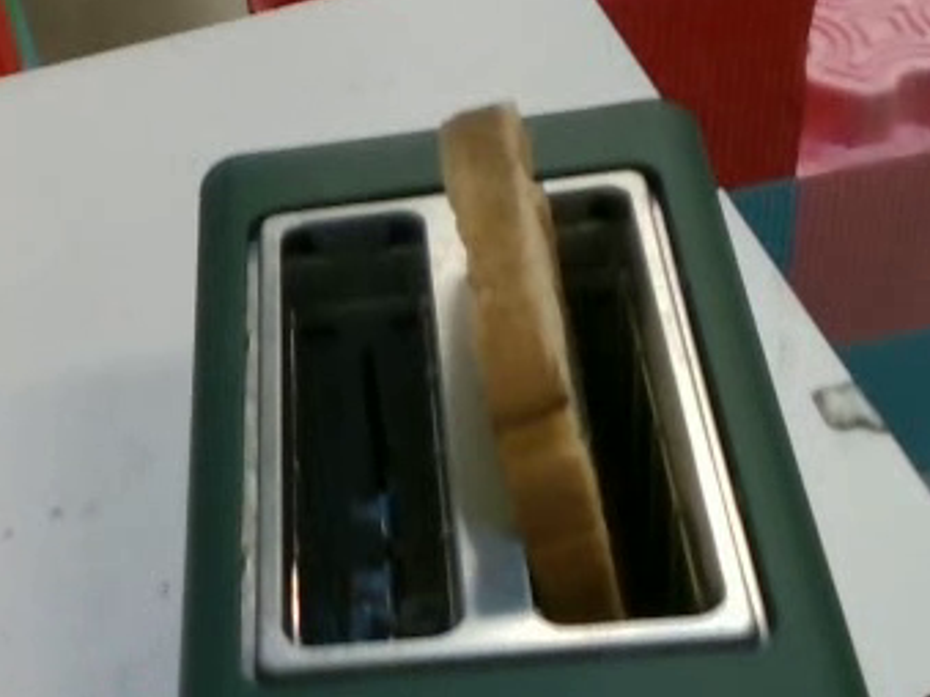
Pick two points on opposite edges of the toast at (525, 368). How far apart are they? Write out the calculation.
True size ≈ 1.6 cm
Edges: (481, 377), (568, 361)
Apparent size = √((568 − 481)² + (377 − 361)²) = 88 px
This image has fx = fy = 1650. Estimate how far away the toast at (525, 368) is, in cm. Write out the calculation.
Depth = focal length × true size ÷ apparent size = 1650 × 1.6 ÷ 88 = 30.0 cm
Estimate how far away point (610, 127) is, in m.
0.41
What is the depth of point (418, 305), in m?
0.42
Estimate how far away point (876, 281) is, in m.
1.08
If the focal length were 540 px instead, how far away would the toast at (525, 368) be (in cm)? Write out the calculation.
Depth = focal length × true size ÷ apparent size = 540 × 1.6 ÷ 88 = 9.8 cm
